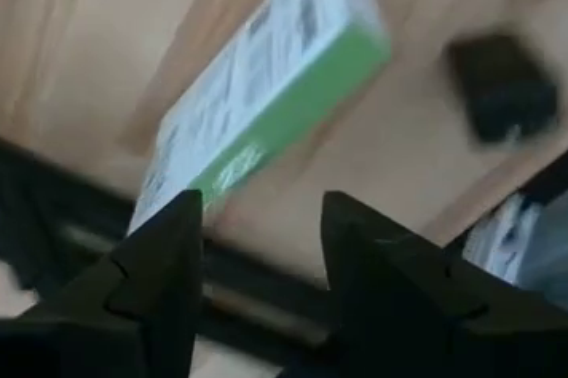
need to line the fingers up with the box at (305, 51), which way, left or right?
right
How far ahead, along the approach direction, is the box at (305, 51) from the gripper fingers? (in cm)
approx. 4.0 cm
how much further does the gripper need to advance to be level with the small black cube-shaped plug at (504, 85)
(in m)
approx. 0.079 m
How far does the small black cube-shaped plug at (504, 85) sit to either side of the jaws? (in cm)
9.1 cm to the right
